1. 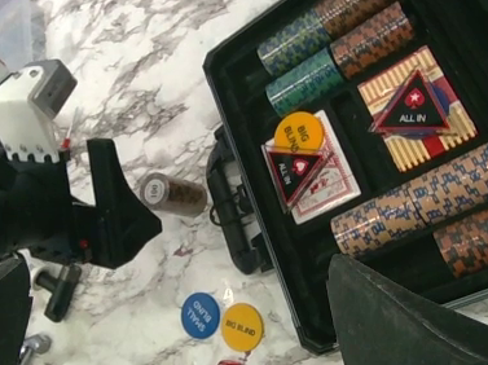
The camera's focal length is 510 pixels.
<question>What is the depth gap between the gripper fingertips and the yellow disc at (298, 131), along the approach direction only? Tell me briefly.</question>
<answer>11.0 inches along the approach axis.</answer>
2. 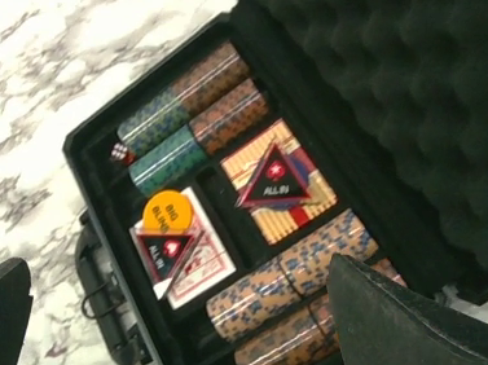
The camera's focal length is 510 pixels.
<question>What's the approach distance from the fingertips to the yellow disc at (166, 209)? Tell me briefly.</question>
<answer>Still 8.4 inches.</answer>
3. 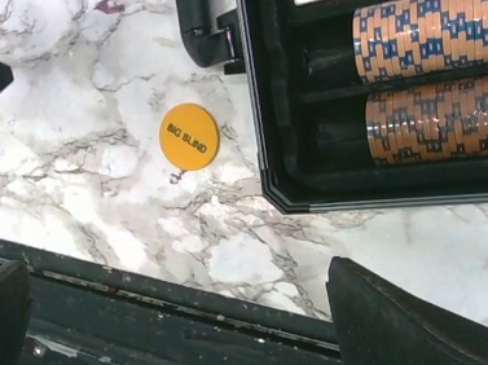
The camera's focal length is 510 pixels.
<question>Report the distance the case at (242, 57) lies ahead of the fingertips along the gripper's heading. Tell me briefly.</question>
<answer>6.5 inches or so.</answer>
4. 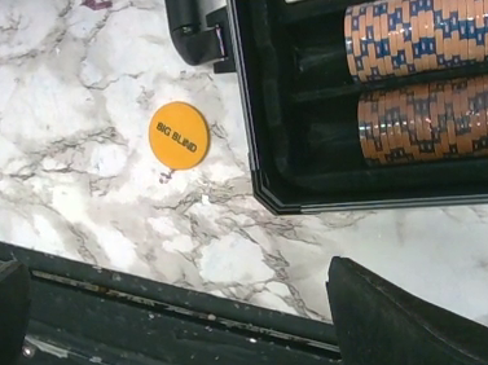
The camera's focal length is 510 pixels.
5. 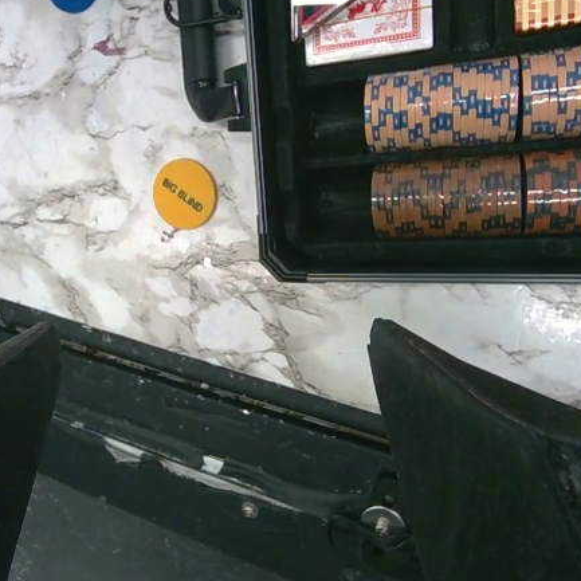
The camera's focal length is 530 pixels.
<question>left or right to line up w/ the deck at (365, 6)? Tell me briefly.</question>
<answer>From what I can see, right.</answer>
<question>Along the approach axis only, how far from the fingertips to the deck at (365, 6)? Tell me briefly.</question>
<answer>7.5 inches more.</answer>
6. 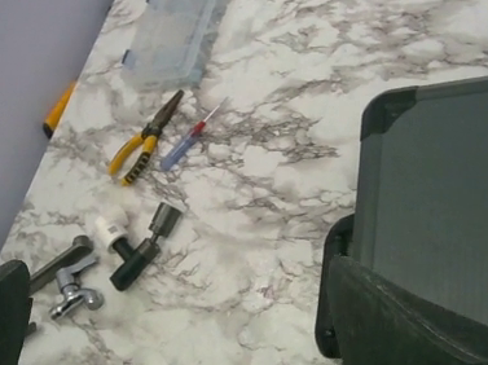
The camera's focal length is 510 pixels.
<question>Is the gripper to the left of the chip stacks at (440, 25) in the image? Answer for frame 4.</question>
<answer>yes</answer>
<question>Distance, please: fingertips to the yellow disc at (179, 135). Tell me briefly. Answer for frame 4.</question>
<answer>Roughly 8.7 inches.</answer>
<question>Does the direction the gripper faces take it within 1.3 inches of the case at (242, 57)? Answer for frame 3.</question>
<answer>no</answer>
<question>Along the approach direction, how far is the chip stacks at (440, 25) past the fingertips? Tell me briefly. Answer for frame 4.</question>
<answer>5.1 inches from the fingertips.</answer>
